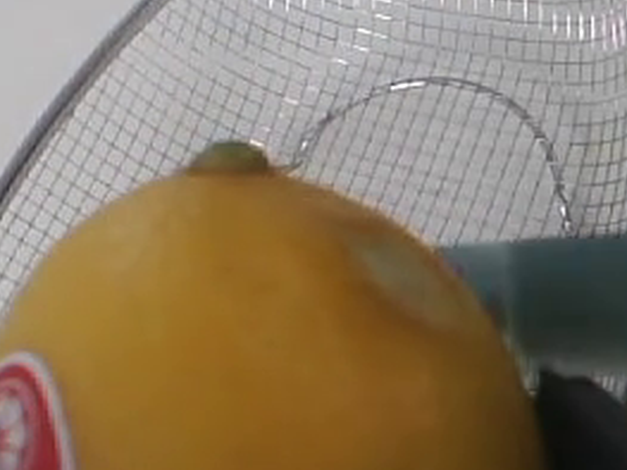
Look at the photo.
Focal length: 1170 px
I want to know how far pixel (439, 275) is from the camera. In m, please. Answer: around 0.106 m
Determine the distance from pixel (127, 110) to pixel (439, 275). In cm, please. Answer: around 30.2 cm
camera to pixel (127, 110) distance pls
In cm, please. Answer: around 39.6 cm
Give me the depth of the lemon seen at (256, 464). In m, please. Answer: around 0.090 m
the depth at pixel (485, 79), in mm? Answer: around 388 mm
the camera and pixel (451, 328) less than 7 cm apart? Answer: no
